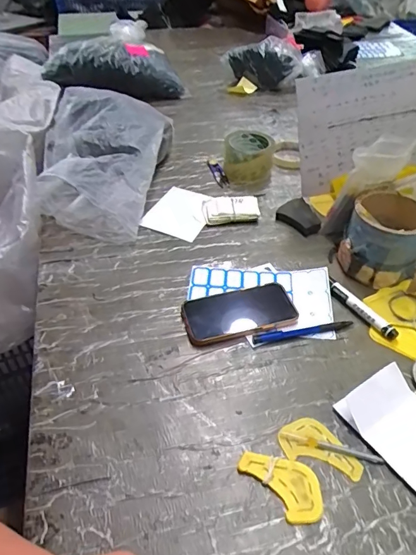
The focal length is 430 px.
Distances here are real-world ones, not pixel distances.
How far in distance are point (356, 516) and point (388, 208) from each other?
1.389ft

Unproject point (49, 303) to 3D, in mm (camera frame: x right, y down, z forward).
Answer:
(-218, 36, 593)

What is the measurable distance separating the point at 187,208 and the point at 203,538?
20.13 inches

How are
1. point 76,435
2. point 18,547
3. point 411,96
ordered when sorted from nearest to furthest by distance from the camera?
point 18,547, point 76,435, point 411,96

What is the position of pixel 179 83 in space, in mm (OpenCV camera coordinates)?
(-77, -519, 1155)

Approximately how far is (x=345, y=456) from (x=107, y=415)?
257mm

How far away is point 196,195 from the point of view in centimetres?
78.5

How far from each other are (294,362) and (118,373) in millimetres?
216

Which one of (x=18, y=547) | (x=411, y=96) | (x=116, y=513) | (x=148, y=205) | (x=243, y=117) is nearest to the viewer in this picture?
(x=18, y=547)

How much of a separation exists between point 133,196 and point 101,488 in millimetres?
440

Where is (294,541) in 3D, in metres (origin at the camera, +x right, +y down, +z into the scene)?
(0.078, 0.240, 0.392)

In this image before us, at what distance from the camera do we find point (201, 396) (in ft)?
1.63

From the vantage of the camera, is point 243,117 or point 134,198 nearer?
point 134,198

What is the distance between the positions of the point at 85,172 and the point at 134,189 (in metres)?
0.09

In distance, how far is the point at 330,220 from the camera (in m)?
0.71

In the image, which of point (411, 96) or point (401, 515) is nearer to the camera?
point (401, 515)

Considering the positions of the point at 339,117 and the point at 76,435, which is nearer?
the point at 76,435

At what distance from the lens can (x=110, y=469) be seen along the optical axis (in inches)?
17.00

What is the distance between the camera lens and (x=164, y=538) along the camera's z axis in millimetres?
392

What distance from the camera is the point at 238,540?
15.40 inches

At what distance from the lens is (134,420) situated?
0.47m

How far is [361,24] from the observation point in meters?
1.58

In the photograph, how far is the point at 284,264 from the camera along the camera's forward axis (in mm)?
663
